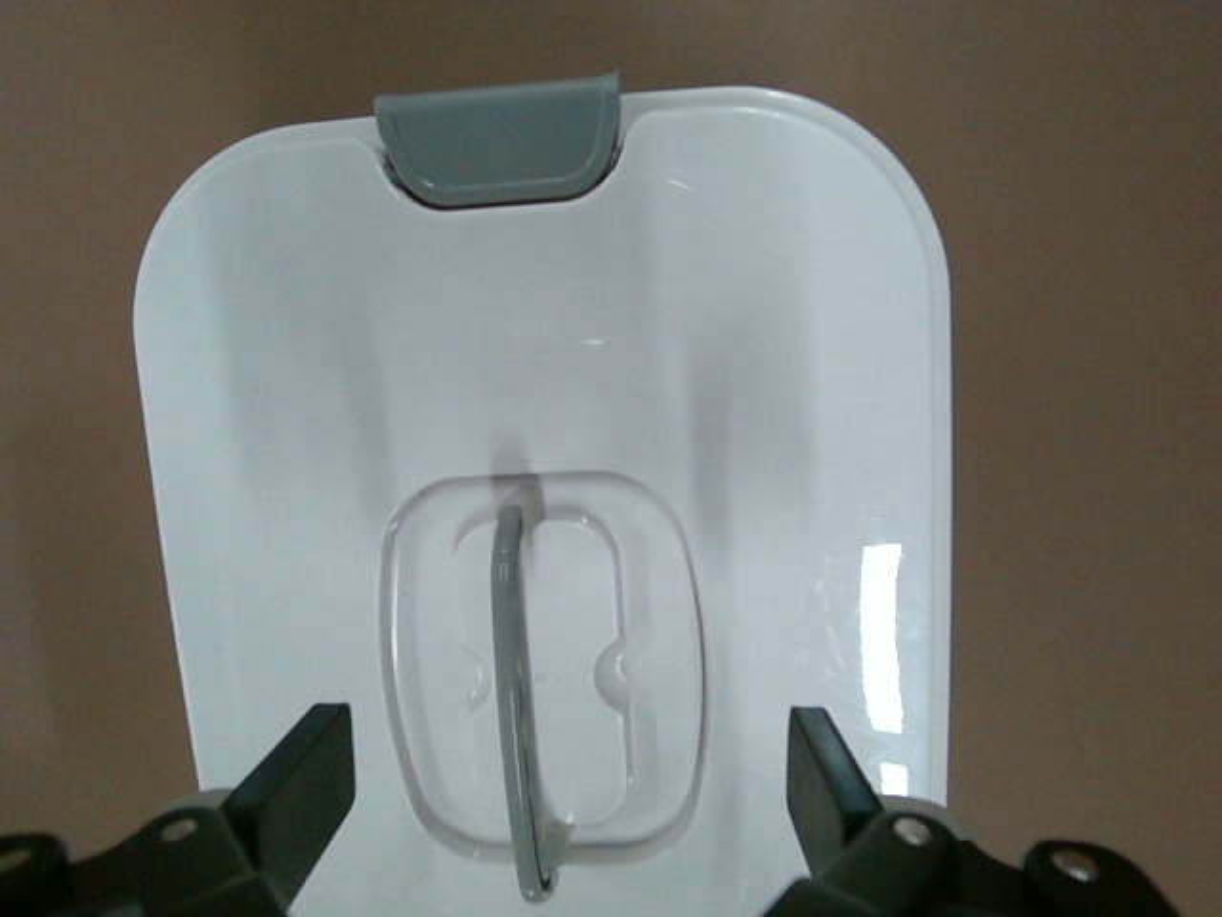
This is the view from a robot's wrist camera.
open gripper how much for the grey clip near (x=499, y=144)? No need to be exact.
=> 1 inch.
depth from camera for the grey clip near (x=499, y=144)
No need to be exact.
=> 8 inches.
